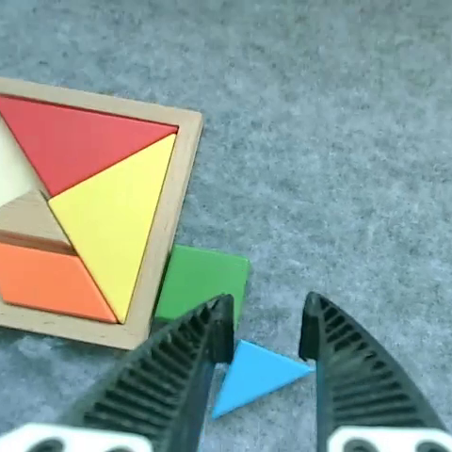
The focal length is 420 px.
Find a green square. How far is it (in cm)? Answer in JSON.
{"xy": [200, 275], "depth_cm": 19.1}
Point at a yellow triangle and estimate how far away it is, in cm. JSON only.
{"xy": [104, 214], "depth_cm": 19.5}
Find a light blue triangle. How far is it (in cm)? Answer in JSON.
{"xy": [259, 371], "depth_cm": 17.9}
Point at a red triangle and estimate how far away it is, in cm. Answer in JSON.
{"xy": [68, 143], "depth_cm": 20.6}
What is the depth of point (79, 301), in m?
0.18
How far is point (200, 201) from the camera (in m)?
0.21
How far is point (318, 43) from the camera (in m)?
0.25
